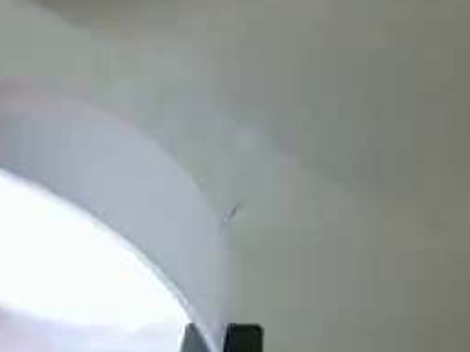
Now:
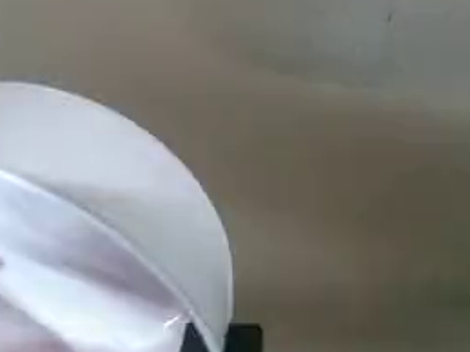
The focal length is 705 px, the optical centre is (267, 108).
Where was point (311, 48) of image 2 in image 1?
hidden
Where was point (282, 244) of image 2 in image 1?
out of view
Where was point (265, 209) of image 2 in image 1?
hidden
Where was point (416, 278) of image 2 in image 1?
out of view
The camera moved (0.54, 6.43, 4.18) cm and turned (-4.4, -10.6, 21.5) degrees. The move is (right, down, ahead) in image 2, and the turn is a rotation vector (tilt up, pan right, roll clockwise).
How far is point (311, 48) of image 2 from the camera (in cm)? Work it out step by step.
Match in image 1: hidden, so can't triangulate
Estimated depth ≈ 30.0 cm
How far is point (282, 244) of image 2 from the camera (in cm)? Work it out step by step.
Match in image 1: out of view, so can't triangulate
Estimated depth ≈ 35.3 cm
